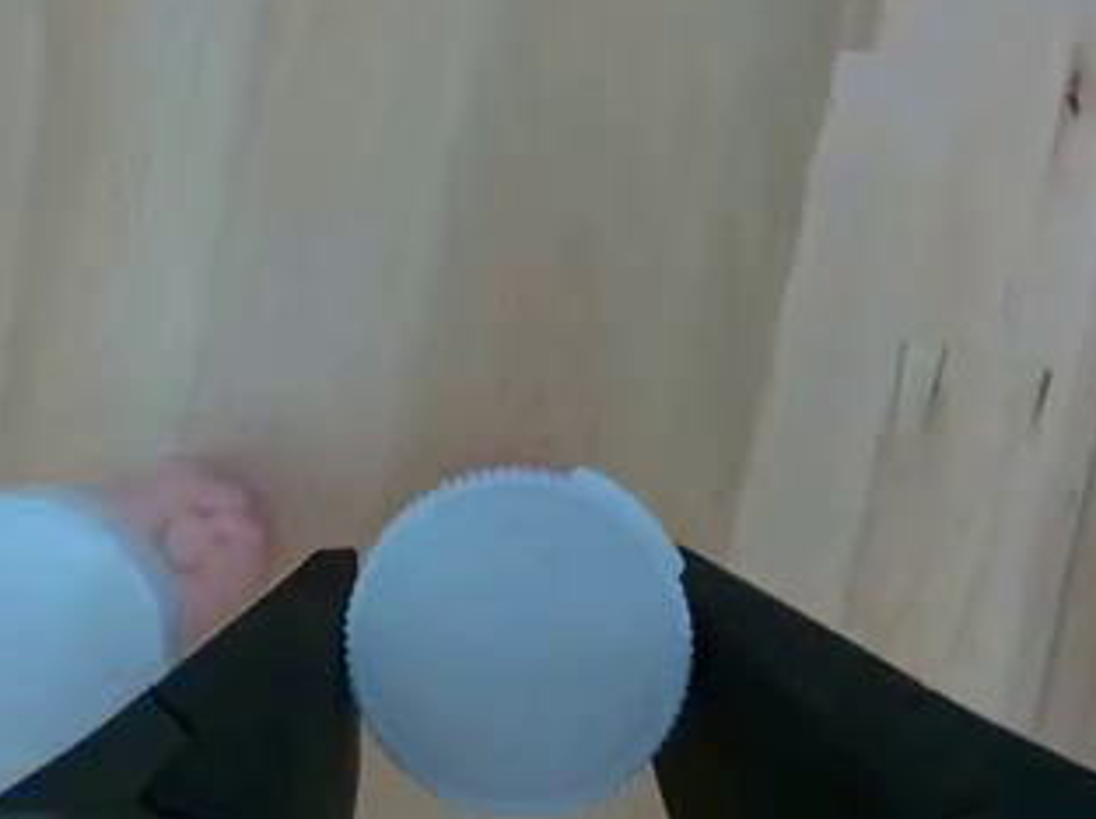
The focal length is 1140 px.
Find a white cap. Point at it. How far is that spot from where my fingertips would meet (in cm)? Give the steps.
Where the fingertips would meet: pixel (498, 601), depth ≈ 11.0 cm
White cap: pixel (516, 638), depth ≈ 8.5 cm
Forward = object depth - fingertip depth = 8.5 - 11.0 = -2.5 cm
Right of the fingertips ≈ -0.1 cm
Down from the fingertips ≈ -0.1 cm
Distance = √(forward² + right² + down²) = √((-2.5)² + (-0.1)² + (-0.1)²) = 2.5 cm
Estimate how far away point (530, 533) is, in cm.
8.5
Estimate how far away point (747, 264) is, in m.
0.148
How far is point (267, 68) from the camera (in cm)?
15.0
